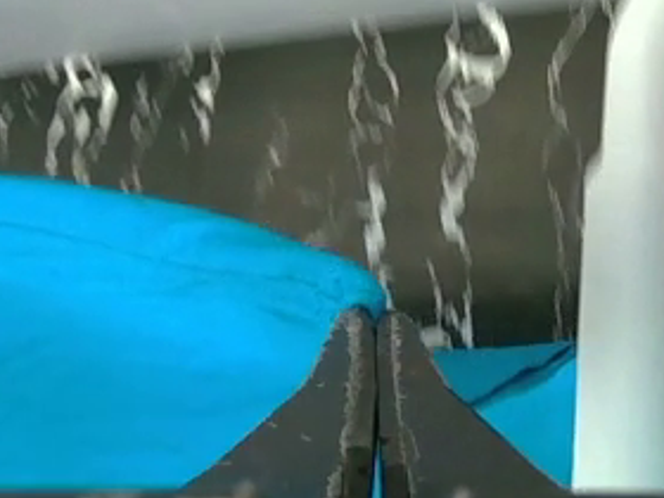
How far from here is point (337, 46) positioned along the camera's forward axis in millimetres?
388

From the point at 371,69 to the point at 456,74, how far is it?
39mm

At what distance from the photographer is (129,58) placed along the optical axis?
456 mm

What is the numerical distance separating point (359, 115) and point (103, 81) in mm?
155

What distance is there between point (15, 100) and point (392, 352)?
42.4cm

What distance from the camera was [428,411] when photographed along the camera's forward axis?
0.10 m

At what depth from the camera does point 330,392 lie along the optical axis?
0.355ft

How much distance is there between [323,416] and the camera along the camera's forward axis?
0.10 m

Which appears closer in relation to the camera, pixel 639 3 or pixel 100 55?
pixel 639 3

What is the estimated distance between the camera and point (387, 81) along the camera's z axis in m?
0.37

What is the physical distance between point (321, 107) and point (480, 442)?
1.001ft

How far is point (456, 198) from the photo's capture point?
34.5 centimetres

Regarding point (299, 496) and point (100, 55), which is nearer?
point (299, 496)

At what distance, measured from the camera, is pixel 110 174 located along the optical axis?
0.45m

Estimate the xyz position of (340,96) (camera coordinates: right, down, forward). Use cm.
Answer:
(0.4, -6.3, 38.3)

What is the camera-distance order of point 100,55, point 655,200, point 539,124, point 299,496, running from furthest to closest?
point 100,55 > point 539,124 > point 655,200 > point 299,496

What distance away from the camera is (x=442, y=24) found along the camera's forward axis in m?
0.36

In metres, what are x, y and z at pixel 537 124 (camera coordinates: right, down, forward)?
(0.075, -0.045, 0.332)

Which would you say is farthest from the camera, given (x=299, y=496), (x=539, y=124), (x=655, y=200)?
(x=539, y=124)

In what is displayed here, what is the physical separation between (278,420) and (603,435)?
4.67 inches

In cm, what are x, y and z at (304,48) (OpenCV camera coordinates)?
(-1.1, -8.6, 39.8)

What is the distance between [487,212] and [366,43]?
94mm

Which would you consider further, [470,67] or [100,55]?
[100,55]
